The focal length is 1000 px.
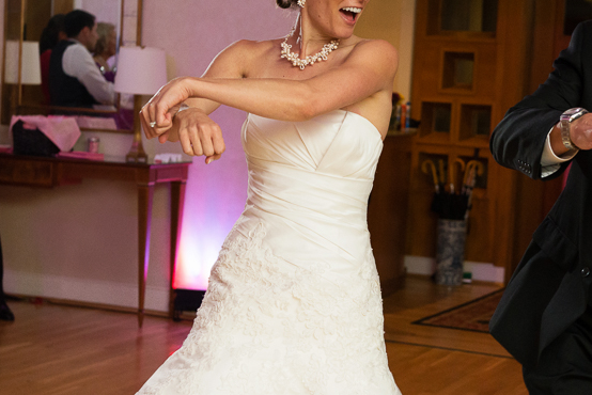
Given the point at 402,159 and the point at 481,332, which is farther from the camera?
the point at 402,159

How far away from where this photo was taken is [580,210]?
6.93ft

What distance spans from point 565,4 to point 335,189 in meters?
6.37

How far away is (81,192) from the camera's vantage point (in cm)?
662

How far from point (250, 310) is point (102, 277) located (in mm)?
4533

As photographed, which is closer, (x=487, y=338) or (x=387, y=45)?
(x=387, y=45)

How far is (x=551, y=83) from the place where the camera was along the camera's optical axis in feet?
7.31

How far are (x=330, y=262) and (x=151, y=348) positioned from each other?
343 centimetres

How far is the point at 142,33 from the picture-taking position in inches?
252

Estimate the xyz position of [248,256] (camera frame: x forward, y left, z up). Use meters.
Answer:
(2.28, 0.11, -0.13)

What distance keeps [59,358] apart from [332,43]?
10.8 ft

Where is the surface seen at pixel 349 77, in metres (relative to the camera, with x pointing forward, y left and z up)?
(2.20, -0.12, 0.27)

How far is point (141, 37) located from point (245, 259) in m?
4.36

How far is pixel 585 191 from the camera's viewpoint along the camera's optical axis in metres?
2.12

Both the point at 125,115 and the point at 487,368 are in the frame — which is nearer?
the point at 487,368

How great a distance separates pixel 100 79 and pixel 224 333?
453 centimetres

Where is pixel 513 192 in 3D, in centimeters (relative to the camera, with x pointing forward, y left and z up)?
(816, -178, 4)

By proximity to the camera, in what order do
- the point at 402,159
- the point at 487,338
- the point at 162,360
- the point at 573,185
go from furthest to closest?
the point at 402,159, the point at 487,338, the point at 162,360, the point at 573,185

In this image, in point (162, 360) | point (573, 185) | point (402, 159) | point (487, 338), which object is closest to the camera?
point (573, 185)

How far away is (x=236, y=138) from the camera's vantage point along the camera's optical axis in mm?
6279

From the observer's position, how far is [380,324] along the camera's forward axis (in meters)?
2.34

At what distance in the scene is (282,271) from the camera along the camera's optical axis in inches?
88.2

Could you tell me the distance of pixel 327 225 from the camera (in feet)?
7.48
